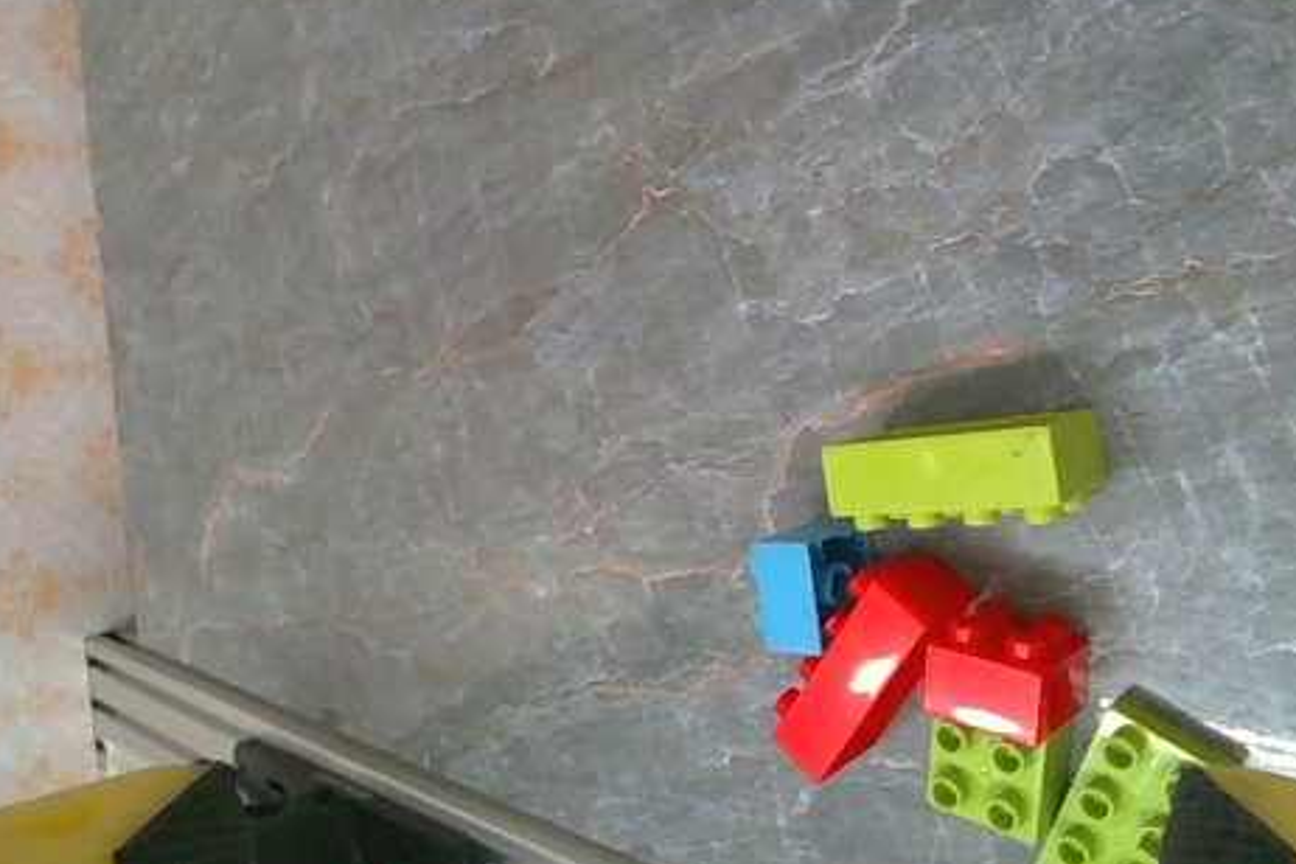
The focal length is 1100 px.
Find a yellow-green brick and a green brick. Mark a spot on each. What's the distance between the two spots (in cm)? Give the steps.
Yellow-green brick: pixel (1033, 467), depth ≈ 25.5 cm
Green brick: pixel (997, 784), depth ≈ 28.5 cm
Gap in the image plane ≈ 8.5 cm
Depth gap = 28.5 - 25.5 = 3.0 cm
Straight-line distance = √(gap in the image plane² + depth gap²) = √(8.5² + 3.0²) = 9.0 cm
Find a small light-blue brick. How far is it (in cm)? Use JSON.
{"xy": [803, 568], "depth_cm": 30.2}
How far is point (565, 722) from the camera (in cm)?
42.1
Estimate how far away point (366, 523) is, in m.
0.49
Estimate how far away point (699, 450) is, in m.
0.36
